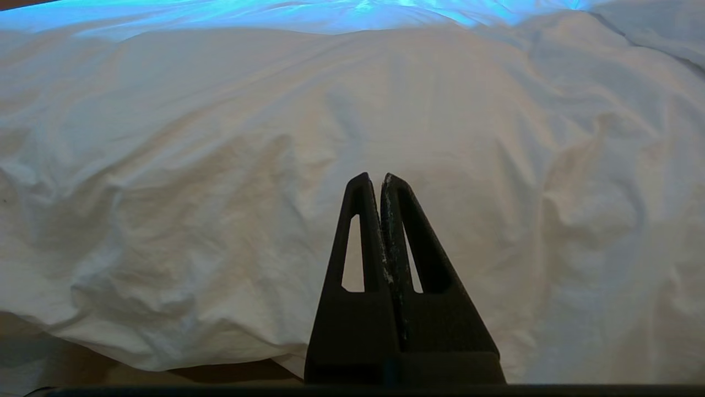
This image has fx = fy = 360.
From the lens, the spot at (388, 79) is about 39 cm away.
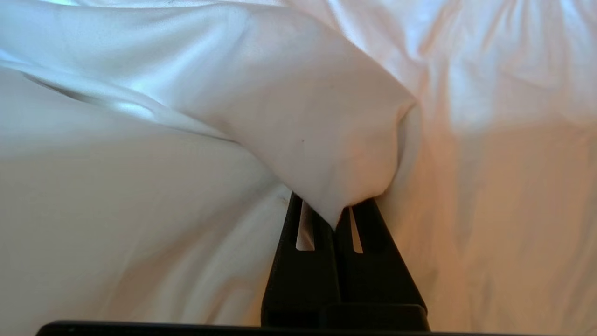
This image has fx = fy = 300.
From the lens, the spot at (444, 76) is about 31 cm away.
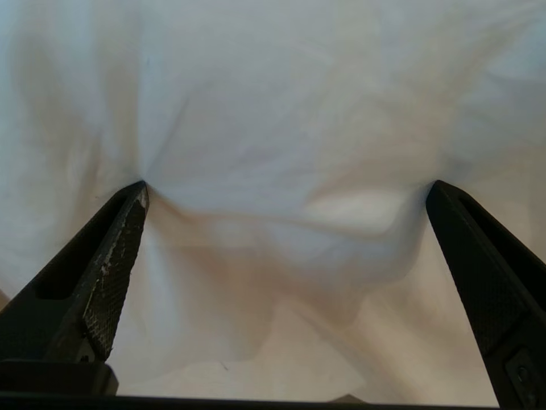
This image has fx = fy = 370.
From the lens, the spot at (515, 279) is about 10 cm away.
